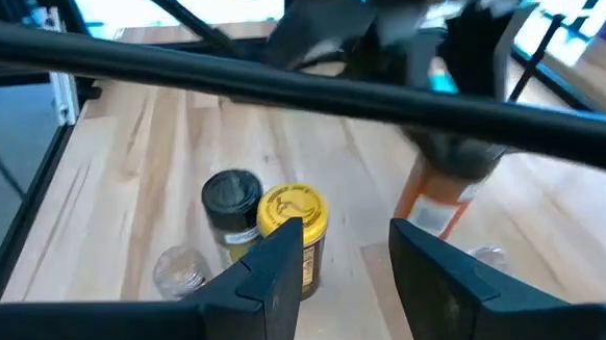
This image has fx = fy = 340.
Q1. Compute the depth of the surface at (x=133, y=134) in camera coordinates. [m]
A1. 0.448 meters.

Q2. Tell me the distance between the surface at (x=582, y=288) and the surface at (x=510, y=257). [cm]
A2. 6.6 centimeters.

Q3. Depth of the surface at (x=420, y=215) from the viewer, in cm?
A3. 22.8 centimeters.

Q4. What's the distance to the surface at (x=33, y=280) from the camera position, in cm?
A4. 30.8 centimeters.

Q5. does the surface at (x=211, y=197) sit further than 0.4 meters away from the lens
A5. No.

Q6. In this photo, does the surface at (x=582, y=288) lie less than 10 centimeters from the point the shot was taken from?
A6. No.

